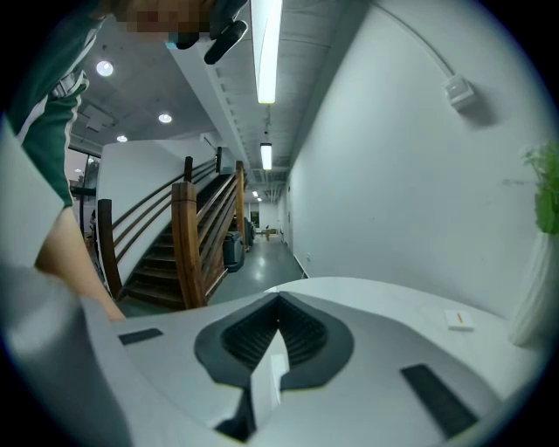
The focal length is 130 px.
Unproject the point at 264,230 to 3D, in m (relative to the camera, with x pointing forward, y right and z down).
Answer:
(4.686, -0.586, 0.150)

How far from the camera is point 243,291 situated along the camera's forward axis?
1754 millimetres

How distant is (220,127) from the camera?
163.4cm

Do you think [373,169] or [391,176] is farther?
[373,169]

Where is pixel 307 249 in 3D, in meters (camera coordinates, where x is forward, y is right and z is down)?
(1.949, 0.414, 0.354)

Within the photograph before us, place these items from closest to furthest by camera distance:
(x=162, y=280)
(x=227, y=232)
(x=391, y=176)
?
(x=391, y=176), (x=162, y=280), (x=227, y=232)

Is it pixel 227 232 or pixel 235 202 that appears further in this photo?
pixel 235 202

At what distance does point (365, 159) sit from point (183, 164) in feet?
12.197

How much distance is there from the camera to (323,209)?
1314 millimetres

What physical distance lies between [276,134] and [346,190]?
2150 millimetres

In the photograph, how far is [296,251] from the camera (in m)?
2.803

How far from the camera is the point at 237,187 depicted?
2827 mm

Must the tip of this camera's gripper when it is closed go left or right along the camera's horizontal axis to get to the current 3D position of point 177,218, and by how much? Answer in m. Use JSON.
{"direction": "left", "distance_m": 0.841}

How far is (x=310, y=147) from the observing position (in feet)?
5.240

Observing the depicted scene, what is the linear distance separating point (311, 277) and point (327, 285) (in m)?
1.427

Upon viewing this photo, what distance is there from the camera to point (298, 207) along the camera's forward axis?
255.7 centimetres

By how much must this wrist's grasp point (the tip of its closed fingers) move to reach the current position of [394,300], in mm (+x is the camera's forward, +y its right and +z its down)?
(162, 325, 157)

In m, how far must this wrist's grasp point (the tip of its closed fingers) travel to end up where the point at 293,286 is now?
0.361

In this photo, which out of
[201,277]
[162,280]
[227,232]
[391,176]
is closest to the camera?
[391,176]

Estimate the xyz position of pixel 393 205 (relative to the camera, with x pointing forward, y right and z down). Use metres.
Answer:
(0.470, 0.496, -0.090)

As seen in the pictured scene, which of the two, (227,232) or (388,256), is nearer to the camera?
(388,256)

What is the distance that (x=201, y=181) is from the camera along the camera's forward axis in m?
3.363

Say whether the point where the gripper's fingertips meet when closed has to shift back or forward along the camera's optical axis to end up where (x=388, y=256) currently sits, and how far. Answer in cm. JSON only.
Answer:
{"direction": "forward", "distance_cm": 39.3}

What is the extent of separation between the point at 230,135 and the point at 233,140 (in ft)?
0.554

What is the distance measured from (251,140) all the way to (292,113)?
1080mm

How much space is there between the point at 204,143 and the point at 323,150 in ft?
13.450

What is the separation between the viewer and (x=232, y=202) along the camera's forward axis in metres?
2.548
